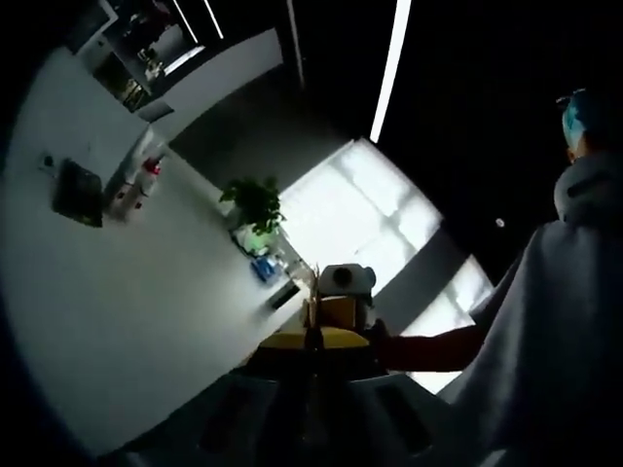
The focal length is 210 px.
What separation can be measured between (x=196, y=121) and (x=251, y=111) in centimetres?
95.9

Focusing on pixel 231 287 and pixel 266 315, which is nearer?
pixel 231 287

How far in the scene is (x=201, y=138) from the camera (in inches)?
109.56

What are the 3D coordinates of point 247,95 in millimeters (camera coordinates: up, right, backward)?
(2375, -1165, -2865)

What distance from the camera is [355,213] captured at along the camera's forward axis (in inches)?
104.39

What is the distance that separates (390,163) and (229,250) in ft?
8.777

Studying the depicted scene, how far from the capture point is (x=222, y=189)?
2688 millimetres

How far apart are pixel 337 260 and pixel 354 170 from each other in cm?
127.2

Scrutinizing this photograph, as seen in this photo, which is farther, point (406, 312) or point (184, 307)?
point (406, 312)

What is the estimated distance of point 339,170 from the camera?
2798 millimetres

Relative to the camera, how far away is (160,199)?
1.683 ft

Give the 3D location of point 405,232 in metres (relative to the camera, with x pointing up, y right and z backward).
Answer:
(0.014, 1.194, -2.555)

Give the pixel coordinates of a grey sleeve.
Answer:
(555, 331)

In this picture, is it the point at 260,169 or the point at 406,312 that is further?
the point at 260,169

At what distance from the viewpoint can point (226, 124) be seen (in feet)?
9.341

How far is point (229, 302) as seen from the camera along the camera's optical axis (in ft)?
1.674

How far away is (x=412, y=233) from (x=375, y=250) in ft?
1.904

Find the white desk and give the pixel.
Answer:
[146, 321]

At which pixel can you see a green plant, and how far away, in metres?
[255,202], 1.114 metres

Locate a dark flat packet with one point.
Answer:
(78, 193)

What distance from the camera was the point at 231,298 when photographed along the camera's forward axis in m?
0.541
